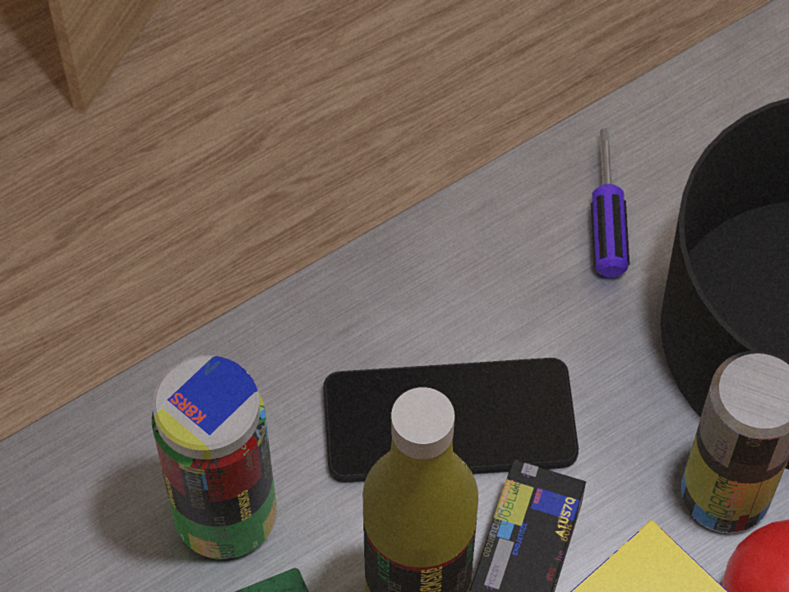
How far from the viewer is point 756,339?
123.4 centimetres

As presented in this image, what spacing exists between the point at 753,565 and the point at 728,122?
34.6 cm

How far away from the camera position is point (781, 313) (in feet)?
4.077

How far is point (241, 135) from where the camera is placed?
2.057 metres

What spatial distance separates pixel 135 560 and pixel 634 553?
329 millimetres

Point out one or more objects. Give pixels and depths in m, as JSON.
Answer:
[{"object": "screwdriver", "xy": [609, 220], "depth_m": 1.256}, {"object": "can", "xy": [740, 443], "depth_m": 1.071}]

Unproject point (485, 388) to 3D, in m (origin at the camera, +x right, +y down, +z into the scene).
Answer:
(0.055, 0.056, 1.212)

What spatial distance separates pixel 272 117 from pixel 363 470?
0.935m

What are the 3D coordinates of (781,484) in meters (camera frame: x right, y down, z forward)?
(0.229, 0.112, 1.189)

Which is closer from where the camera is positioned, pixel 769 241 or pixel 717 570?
pixel 717 570

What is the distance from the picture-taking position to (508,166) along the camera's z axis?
1.302 m

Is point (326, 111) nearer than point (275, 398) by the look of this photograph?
No

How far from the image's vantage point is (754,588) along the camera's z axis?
42.85 inches

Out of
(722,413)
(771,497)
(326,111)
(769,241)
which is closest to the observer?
(722,413)

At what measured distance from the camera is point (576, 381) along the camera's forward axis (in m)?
1.223

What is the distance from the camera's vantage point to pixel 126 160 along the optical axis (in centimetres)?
204.1

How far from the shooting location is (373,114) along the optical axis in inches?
81.51

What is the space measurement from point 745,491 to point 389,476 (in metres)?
0.231
